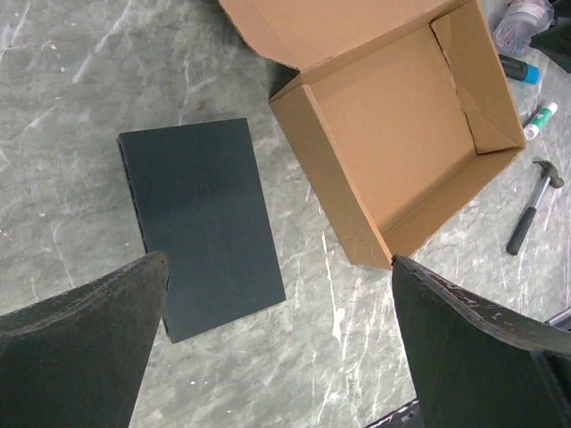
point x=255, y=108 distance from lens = 35 cm
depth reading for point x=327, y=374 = 38 cm
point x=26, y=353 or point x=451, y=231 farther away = Point x=451, y=231
